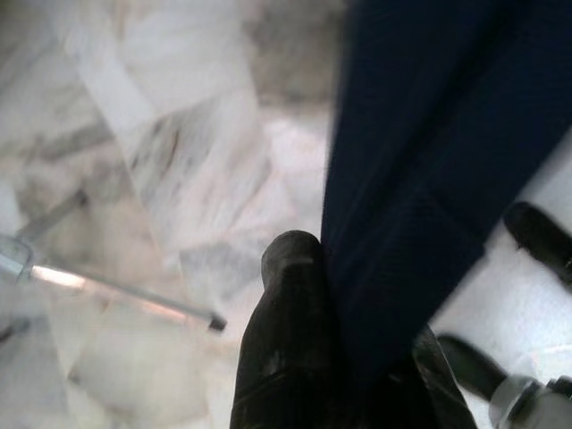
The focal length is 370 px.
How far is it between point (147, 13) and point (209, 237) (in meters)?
0.600

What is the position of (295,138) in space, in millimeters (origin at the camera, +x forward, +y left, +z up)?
(783, -10, 166)

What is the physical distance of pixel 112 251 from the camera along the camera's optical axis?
2.752 ft

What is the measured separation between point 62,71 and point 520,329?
1.188 metres

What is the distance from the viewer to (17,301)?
2.851ft

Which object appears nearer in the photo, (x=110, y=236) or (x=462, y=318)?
(x=462, y=318)

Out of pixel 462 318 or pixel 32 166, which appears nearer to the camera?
pixel 462 318

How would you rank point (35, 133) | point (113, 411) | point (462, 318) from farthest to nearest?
point (35, 133), point (113, 411), point (462, 318)

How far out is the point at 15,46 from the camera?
98.5 cm

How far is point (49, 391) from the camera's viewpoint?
0.829 m

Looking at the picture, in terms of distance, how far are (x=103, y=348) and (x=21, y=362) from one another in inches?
8.47

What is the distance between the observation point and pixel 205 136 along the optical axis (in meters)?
0.832

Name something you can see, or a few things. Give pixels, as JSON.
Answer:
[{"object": "fabric", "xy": [420, 178]}]

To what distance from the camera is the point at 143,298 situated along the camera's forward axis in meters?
0.809

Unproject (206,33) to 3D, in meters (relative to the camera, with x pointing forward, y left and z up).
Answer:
(0.873, 0.205, 0.439)

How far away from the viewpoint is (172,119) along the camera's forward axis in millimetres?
856

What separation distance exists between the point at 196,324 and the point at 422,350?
770 millimetres

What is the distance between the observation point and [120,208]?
85.0cm
